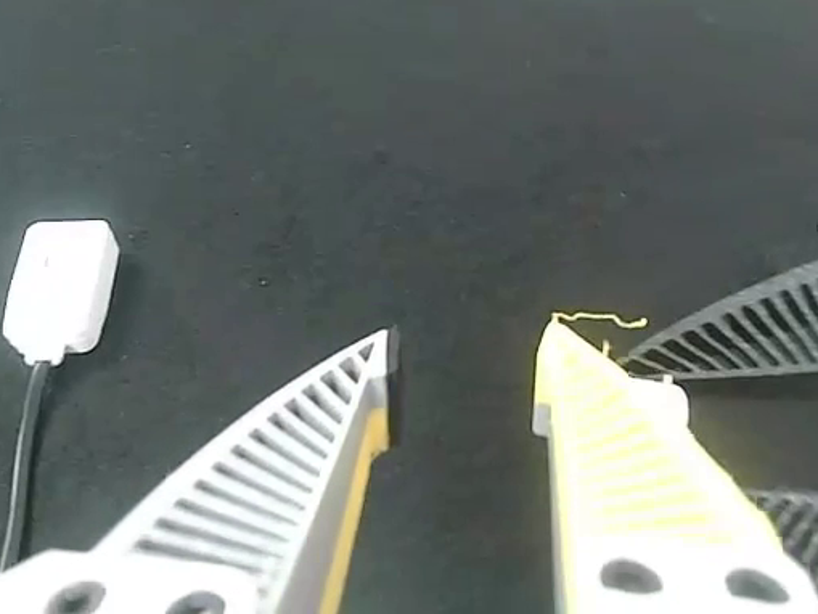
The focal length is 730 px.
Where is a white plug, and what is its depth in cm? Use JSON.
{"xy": [60, 288], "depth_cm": 26.7}
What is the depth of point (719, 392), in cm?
14.6
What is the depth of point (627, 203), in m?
0.347
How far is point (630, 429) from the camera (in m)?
0.099
